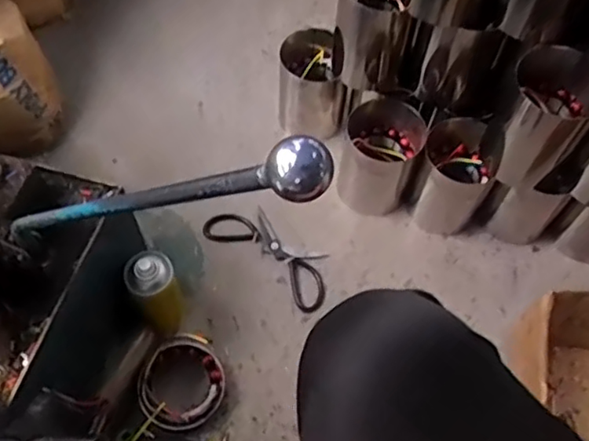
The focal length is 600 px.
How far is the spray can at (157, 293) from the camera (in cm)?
84.2
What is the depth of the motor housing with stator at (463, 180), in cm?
97.5
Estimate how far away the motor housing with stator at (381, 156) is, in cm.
99.3
